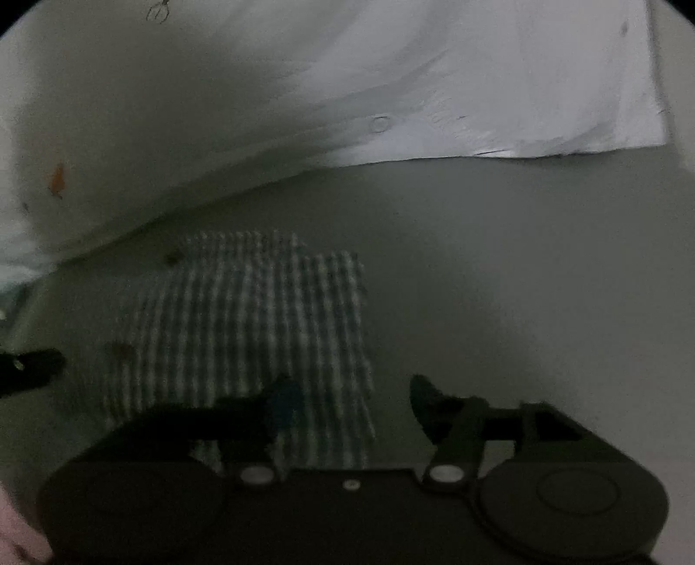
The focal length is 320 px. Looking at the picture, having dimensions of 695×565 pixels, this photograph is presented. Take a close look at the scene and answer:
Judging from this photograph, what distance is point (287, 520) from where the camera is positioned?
4.4 cm

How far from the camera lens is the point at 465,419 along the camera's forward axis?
3.13 inches

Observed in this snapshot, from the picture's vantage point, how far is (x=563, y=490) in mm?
43

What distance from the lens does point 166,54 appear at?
222mm

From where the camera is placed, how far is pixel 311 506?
1.87 inches

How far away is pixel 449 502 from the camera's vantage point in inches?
1.85

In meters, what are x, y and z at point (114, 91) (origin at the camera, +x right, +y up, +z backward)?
(-0.281, 0.247, -0.237)

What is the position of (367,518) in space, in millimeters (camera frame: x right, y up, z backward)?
(2, -35, -44)

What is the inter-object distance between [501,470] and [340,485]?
0.032 meters

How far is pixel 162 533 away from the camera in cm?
3.5

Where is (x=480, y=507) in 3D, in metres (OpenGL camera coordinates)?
(0.022, -0.036, -0.045)

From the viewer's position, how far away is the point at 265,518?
0.043 meters

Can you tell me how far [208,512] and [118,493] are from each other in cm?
2.0

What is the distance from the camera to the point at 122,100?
0.249 metres

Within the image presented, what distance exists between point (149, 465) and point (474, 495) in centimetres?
6.5

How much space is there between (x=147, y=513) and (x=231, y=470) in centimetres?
2.1

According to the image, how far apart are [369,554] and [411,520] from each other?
1.0cm

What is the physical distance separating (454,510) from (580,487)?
0.027 m
